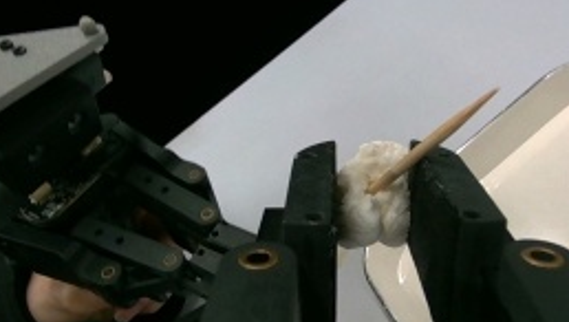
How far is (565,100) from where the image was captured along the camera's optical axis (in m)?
0.207

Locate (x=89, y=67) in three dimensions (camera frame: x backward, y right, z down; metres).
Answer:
(-0.182, -0.071, -0.034)

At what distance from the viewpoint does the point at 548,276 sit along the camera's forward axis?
64 millimetres

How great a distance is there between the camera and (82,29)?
0.169m

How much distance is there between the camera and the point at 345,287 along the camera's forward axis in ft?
0.766

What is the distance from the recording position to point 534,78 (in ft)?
0.803

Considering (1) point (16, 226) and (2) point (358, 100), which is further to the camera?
(2) point (358, 100)

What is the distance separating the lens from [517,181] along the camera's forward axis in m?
0.206

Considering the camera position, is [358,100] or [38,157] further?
[358,100]

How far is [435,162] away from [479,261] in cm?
2.5

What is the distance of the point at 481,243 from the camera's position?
72 mm

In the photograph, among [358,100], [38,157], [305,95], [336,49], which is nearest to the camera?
[38,157]

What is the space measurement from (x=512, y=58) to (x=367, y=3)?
0.233 metres

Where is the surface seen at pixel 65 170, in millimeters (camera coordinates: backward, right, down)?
(-188, -81, 4)

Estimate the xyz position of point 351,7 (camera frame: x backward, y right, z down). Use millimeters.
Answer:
(-490, 71, -159)

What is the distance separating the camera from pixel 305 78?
17.16 inches

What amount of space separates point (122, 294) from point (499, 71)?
0.227 meters

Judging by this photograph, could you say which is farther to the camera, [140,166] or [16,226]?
[140,166]

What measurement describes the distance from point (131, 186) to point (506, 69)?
0.210 metres

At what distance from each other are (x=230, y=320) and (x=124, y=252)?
0.419 feet

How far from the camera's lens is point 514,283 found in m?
0.064

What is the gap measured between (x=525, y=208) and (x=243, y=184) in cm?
22.1

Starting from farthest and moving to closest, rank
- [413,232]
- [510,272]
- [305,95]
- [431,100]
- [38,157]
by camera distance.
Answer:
[305,95], [431,100], [38,157], [413,232], [510,272]
